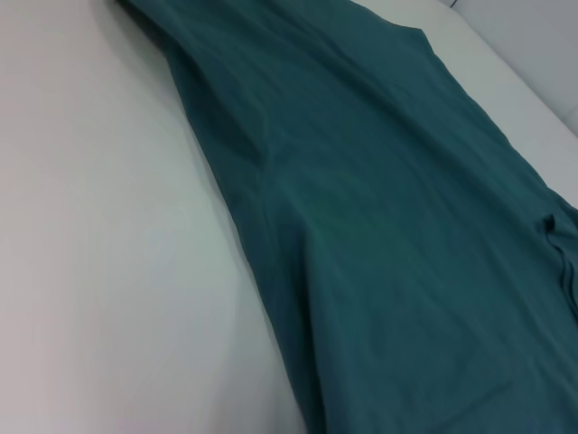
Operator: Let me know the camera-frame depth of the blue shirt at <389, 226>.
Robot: The depth is 14.3 inches.
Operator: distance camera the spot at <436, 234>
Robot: The camera is 15.5 inches from the spot at <436, 234>.
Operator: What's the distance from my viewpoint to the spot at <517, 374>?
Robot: Depth: 12.7 inches.
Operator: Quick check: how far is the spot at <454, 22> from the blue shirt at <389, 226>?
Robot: I'd say 35.4 inches.
